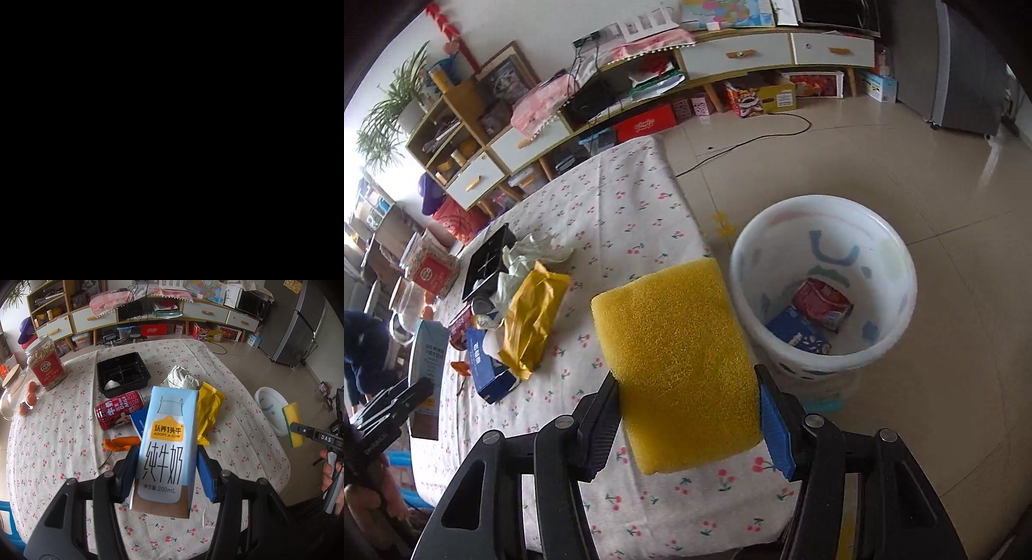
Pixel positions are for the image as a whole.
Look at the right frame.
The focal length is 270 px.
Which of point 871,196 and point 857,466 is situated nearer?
point 857,466

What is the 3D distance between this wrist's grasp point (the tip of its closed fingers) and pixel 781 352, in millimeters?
101

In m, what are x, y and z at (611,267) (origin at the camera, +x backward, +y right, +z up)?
(-0.272, -0.083, 0.038)

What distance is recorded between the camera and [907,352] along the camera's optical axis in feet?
1.34

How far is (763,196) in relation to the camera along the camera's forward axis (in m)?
0.69

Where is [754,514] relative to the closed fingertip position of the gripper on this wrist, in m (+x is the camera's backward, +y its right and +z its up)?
(-0.010, 0.045, -0.112)

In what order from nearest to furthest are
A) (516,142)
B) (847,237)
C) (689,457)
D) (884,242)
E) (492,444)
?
(492,444)
(689,457)
(884,242)
(847,237)
(516,142)

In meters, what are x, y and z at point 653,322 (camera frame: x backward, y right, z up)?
(-0.109, -0.015, -0.008)

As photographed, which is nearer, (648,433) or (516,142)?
(648,433)

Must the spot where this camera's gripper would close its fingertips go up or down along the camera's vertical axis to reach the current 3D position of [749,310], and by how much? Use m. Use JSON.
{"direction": "up", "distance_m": 0.030}

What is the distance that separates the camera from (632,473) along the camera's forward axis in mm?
172

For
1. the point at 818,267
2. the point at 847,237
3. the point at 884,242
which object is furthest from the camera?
the point at 818,267

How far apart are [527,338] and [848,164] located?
0.94 meters

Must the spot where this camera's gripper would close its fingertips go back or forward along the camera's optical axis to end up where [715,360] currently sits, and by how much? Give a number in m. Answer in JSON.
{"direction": "back", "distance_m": 0.025}

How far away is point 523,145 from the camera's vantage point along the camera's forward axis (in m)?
0.86

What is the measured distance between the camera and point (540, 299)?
24.3 cm

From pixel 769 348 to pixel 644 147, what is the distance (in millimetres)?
377

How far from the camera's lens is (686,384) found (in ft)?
0.33

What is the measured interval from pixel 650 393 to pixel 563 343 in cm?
18.7

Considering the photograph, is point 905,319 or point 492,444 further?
point 905,319

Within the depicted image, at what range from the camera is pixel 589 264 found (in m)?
0.29

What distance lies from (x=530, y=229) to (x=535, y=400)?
0.938 feet

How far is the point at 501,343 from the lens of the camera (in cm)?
25.1

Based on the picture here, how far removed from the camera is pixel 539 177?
108.1cm

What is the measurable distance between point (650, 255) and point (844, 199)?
22.1cm

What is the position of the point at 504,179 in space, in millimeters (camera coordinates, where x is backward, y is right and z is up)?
(-972, -919, 615)
